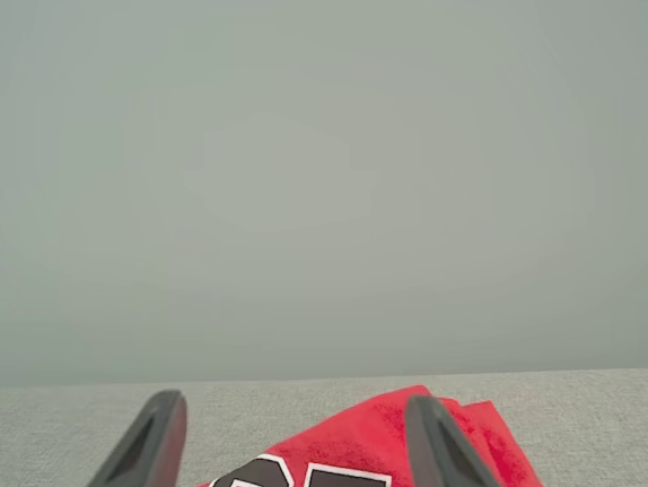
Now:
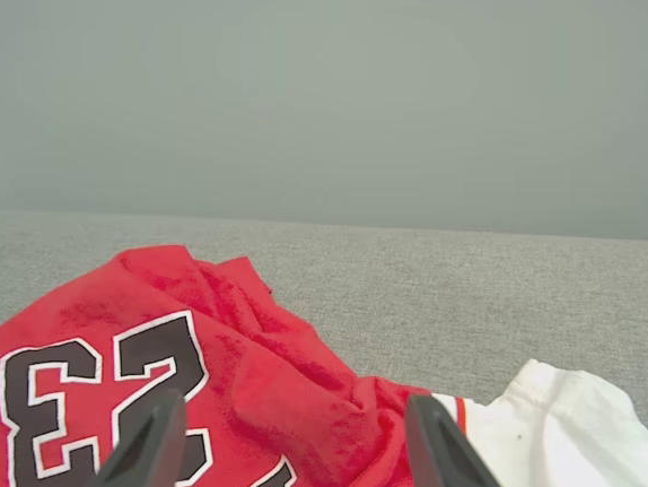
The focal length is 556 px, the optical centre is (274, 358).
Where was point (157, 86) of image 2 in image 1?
[94, 268]
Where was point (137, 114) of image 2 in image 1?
[76, 293]
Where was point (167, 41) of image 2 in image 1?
[102, 231]
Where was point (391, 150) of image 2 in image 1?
[307, 309]
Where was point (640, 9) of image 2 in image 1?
[491, 185]
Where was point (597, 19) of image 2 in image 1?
[459, 195]
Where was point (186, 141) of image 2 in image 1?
[123, 313]
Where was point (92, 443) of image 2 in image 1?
out of view
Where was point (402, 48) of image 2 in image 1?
[305, 226]
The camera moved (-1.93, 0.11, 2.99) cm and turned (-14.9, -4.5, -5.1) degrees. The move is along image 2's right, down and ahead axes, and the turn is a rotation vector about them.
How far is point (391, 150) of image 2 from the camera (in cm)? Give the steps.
Same point in image 1: (307, 309)
Lens distortion: small
Corrected for the turn = (307, 309) rotated by (14.9, 4.5, 5.1) degrees = (366, 161)
Parallax in x = 366 − 391 = -25 px
Pixels from centre = 366 − 274 = 92 px
Depth = (focal length × move right − pixels from centre × move ahead) ÷ parallax = (556 × (-1.93) − 92 × 2.99) ÷ (-25) = (-1073.08 − 275.08) ÷ (-25) = -1348.16 ÷ (-25) = 53.9 cm
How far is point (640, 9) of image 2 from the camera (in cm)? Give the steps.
Same point in image 1: (491, 185)
Lens distortion: too large to triangulate
Depth by eye ≈ 40.6 cm
